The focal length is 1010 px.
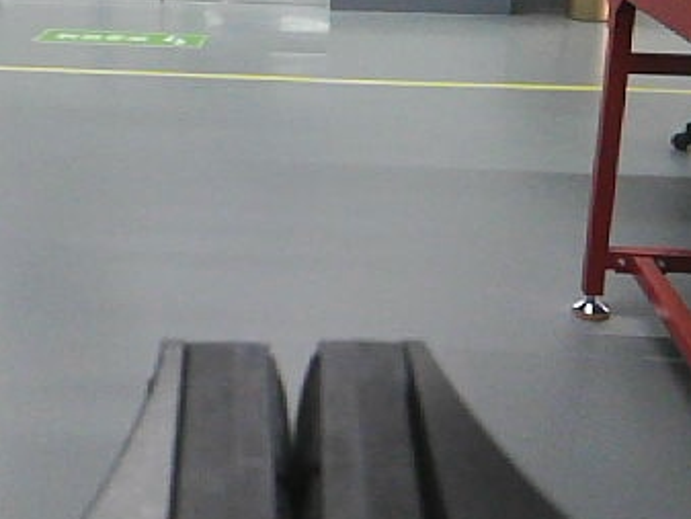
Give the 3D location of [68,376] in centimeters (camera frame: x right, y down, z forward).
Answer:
(-50.2, 21.1, 185.6)

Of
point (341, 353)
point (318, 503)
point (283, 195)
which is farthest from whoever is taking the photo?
point (283, 195)

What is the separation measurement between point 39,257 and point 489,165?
1.346 meters

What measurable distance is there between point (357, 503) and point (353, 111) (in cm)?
339.5

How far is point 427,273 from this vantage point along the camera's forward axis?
230.8 centimetres

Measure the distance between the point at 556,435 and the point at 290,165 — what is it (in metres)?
1.386

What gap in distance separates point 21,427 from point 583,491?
0.910m

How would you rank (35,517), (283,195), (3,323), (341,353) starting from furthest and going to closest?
(283,195), (3,323), (35,517), (341,353)

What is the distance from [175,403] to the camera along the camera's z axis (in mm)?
102

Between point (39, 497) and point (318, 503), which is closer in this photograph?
point (318, 503)

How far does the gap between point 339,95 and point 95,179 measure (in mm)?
1152

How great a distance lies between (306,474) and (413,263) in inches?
89.40

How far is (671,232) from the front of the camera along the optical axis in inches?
102.23

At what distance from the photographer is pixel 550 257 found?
241.8cm

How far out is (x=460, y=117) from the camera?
134.40 inches

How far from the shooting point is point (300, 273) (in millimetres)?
2278

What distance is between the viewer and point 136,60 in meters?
3.995

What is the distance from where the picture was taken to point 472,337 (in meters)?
2.060

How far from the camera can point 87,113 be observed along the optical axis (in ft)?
10.879

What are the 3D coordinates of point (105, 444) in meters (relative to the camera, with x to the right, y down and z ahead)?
(-0.389, 0.297, 1.673)

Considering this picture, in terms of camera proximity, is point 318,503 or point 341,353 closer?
point 318,503

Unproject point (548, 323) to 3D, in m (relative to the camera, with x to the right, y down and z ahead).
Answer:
(0.412, 0.127, 2.128)
